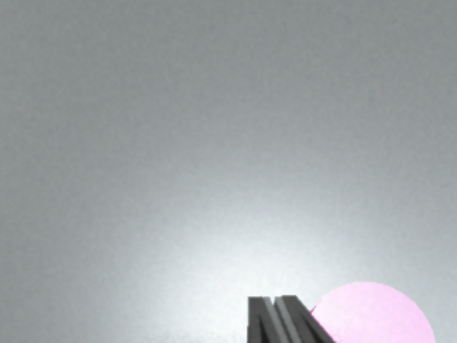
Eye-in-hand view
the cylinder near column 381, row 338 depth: 0.156 m
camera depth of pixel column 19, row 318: 0.209 m
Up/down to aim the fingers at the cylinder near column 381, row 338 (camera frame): down
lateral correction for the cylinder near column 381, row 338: right
